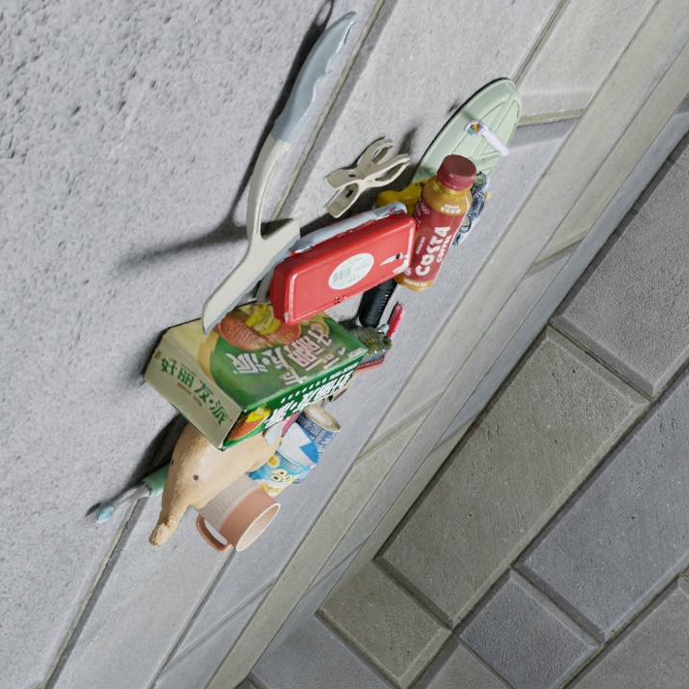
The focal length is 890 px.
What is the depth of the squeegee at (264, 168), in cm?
74.1
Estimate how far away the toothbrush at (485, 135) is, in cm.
110.6
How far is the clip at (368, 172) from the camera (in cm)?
92.6
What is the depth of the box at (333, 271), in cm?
97.0
